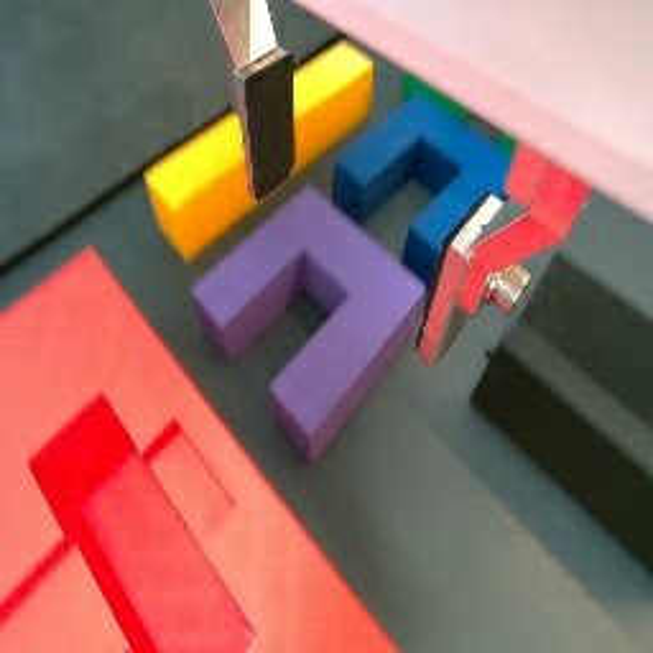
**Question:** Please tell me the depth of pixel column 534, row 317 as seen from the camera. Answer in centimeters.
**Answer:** Maybe 25.4 centimeters.

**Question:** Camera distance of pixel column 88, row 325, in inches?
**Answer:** I'd estimate 7.6 inches.

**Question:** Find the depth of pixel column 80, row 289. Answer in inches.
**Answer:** It's roughly 8.0 inches from the lens.

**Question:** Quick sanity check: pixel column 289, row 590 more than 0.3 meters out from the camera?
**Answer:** No.

